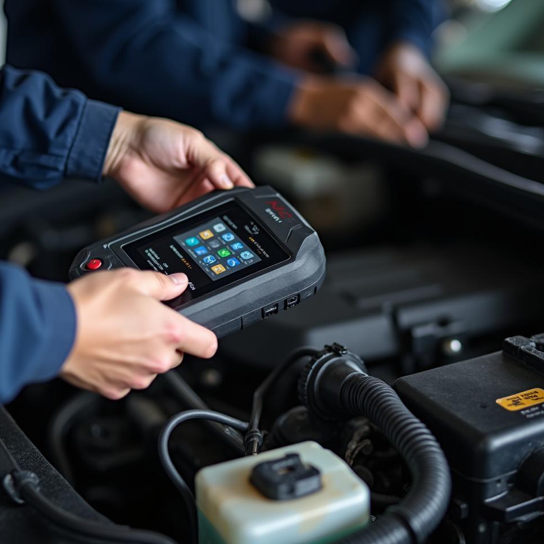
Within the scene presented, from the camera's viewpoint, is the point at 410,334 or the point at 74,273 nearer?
the point at 74,273

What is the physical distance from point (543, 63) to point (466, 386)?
1293 millimetres

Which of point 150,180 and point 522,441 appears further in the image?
point 150,180

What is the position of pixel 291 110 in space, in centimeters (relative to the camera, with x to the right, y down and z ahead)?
(4, -34, 138)

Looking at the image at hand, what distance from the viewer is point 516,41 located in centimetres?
177

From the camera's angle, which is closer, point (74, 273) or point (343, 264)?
point (74, 273)

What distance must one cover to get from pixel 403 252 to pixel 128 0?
0.76 m

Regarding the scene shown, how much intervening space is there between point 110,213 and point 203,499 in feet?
3.00

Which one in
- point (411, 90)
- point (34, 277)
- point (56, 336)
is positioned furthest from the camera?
point (411, 90)

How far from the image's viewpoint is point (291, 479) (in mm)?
483

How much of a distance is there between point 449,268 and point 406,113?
51 centimetres

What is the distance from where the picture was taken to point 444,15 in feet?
7.04

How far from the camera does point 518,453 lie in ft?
1.78

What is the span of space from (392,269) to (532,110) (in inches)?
23.1

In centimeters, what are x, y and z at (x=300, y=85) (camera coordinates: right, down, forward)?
(6, -39, 138)

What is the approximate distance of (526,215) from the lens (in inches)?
34.3

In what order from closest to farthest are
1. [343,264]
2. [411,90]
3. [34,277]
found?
[343,264], [34,277], [411,90]

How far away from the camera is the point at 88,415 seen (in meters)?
0.99

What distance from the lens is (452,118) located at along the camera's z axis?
145 cm

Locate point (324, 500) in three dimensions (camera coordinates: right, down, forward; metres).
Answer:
(0.04, 0.17, 0.48)

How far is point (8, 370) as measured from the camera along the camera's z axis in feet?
1.57

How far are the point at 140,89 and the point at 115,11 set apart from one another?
160 millimetres

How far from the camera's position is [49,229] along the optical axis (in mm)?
1284
